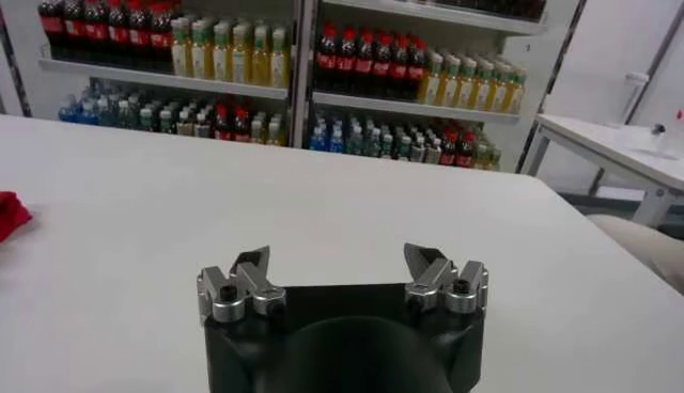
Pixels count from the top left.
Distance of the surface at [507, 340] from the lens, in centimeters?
32.7 centimeters

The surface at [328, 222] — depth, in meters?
0.459 meters

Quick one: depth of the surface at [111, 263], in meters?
0.342 meters

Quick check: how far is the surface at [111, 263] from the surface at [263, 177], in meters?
0.244 meters

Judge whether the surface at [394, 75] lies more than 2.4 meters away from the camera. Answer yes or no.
no

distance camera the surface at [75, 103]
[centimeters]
140.2 centimeters

